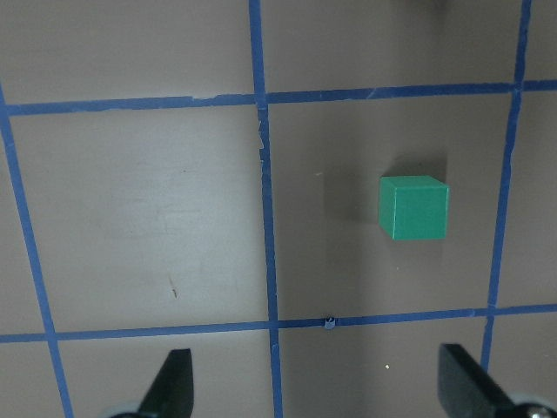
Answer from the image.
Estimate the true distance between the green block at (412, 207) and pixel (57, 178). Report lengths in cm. 34.0
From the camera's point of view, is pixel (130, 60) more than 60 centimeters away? No.
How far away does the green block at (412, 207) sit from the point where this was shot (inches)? 14.5
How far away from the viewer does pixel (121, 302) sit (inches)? 17.0
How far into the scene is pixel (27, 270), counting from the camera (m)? 0.417
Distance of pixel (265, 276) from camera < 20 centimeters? No.
